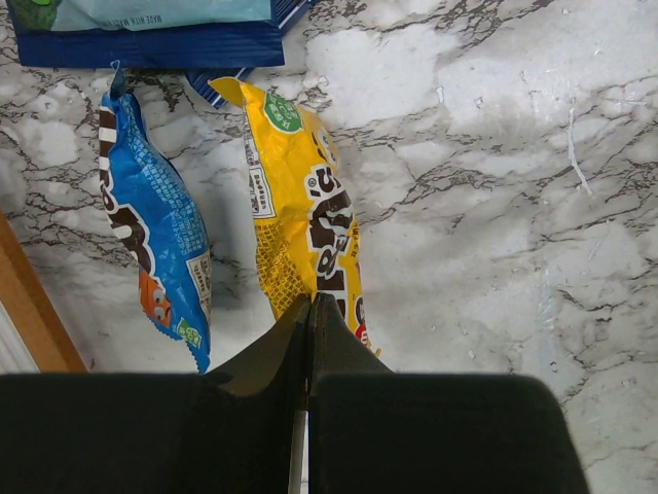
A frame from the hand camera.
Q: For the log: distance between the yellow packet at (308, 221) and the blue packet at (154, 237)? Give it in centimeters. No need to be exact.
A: 6 centimeters
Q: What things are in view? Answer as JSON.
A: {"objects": ["yellow packet", "blue packet", "dark blue and teal packet", "marble-patterned surface", "brown edge", "black gripper"]}
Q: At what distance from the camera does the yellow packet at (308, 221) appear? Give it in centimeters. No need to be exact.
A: 14 centimeters
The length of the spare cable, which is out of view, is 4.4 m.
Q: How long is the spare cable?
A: The spare cable is 4.4 m long.
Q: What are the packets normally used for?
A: Holding candy or snacks
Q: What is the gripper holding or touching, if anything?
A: The gripper's tips appear to be at the lower end of the yellow packet.
